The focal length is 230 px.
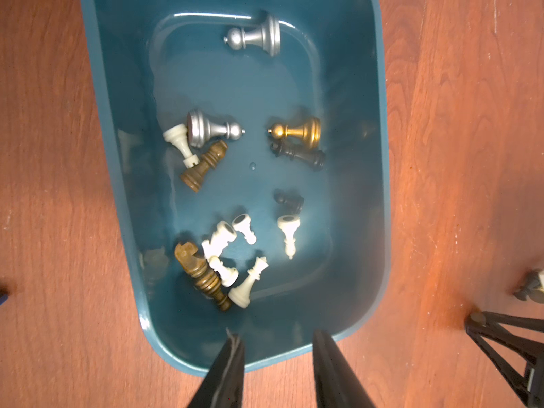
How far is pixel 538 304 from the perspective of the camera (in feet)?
1.022

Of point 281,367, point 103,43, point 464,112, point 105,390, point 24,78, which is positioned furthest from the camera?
point 464,112

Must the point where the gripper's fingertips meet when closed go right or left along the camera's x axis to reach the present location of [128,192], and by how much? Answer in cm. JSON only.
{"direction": "left", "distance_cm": 7.9}

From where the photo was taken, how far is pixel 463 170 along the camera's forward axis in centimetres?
26.1

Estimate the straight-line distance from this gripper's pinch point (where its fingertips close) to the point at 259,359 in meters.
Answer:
0.065

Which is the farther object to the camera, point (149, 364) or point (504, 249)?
point (504, 249)

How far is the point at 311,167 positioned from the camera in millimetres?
206

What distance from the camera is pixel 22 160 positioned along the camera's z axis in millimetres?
162

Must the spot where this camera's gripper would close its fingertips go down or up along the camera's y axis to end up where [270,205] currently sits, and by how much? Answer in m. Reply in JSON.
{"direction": "up", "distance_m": 0.050}

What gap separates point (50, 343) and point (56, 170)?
0.119 meters

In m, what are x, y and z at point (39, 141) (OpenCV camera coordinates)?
(-0.158, -0.040, 0.164)

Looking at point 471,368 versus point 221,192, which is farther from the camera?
point 471,368

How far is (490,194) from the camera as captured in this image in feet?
0.900

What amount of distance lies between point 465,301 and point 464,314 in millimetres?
17

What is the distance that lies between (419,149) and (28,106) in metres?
0.335

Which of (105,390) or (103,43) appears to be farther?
(105,390)

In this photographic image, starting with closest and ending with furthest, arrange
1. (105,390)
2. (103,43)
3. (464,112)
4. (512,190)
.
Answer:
1. (103,43)
2. (105,390)
3. (464,112)
4. (512,190)

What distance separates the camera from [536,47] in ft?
0.903

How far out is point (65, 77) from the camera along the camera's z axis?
0.541 feet

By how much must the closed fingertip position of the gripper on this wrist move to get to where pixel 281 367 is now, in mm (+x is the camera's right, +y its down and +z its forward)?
(5, 100, 129)

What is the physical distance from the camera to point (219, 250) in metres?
0.187

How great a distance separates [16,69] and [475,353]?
1.748 ft

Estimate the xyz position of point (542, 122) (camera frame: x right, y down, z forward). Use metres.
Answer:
(0.358, -0.101, 0.287)

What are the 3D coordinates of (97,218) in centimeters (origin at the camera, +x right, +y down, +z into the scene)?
(-12.9, 1.0, 17.5)

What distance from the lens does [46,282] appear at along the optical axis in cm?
17.0

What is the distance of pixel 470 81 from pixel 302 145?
226 millimetres

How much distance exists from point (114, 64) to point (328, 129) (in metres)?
0.154
